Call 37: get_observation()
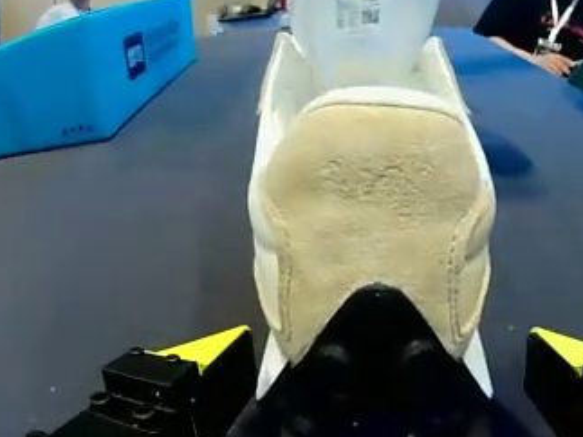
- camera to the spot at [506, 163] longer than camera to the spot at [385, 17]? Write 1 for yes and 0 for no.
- 1
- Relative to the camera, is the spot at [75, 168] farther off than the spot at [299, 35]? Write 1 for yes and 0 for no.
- 1
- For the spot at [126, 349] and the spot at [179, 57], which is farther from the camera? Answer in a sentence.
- Of the pair the spot at [126, 349] and the spot at [179, 57], the one farther out is the spot at [179, 57].
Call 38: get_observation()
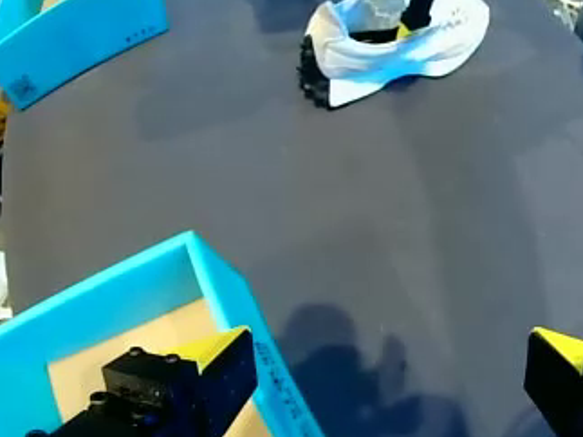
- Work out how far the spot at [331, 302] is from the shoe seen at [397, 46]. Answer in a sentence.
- As the crow flies, the spot at [331, 302] to the shoe seen at [397, 46] is 11.3 inches.
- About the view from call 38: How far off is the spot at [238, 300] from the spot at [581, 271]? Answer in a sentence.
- In the real scene, the spot at [581, 271] and the spot at [238, 300] are separated by 14.8 inches, point to point.
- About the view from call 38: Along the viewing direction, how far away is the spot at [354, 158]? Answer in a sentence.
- The z-distance from the camera to the spot at [354, 158] is 16.8 inches.
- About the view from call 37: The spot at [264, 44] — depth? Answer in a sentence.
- Looking through the camera, the spot at [264, 44] is about 29.5 inches away.
